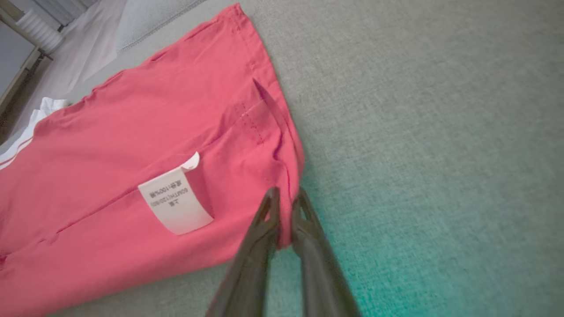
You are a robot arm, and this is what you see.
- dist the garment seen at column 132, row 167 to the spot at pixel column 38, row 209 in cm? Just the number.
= 11.3
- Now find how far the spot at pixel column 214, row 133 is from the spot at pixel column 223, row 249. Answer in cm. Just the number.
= 7.6
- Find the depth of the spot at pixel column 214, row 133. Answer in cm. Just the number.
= 14.7
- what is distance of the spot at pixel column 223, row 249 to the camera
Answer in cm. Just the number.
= 11.9
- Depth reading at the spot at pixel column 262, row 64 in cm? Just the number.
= 16.8
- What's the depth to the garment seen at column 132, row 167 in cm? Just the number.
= 16.8
